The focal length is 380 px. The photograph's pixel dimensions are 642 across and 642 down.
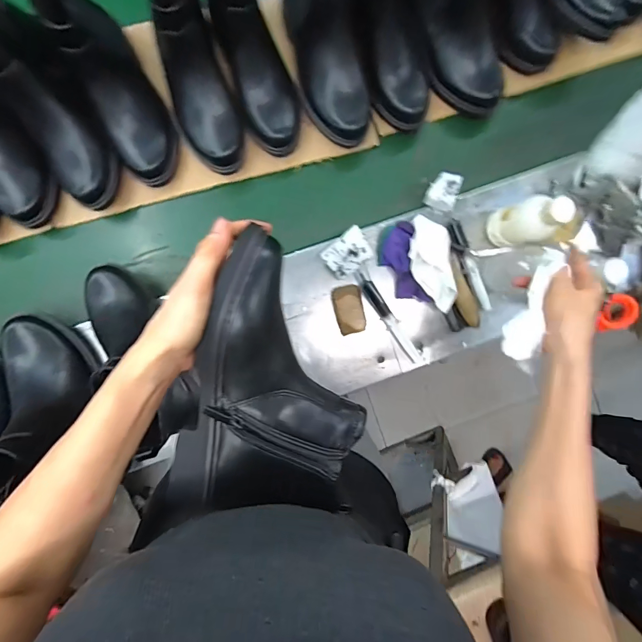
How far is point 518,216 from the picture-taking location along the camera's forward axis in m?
0.516

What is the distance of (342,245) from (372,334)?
147 mm

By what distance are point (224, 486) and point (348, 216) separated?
52.4 cm

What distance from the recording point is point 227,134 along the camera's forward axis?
0.551m

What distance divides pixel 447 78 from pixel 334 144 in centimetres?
20.2

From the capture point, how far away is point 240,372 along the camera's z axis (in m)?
0.307

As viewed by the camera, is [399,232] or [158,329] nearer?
[158,329]

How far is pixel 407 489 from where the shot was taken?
1.404 meters

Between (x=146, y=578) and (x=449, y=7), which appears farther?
(x=449, y=7)

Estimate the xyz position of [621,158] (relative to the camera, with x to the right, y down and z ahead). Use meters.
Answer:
(0.416, -0.225, 0.523)

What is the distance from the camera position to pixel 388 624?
0.202m

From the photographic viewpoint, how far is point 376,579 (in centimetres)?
22.8

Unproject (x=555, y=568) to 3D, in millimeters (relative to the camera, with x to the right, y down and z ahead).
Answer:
(200, 211, 322)

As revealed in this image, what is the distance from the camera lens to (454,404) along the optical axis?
1.422 metres

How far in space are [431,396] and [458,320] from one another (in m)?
0.947

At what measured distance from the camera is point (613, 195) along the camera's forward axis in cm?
53.3

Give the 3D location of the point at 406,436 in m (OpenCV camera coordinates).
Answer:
(0.314, 0.426, 1.397)

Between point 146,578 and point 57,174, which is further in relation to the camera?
point 57,174

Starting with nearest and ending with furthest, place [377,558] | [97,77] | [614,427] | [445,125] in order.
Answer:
[377,558]
[97,77]
[445,125]
[614,427]

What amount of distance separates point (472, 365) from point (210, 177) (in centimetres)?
114.5

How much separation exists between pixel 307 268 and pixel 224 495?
34.8 centimetres

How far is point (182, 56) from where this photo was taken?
500mm

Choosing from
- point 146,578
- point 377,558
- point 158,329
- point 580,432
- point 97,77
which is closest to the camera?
point 146,578
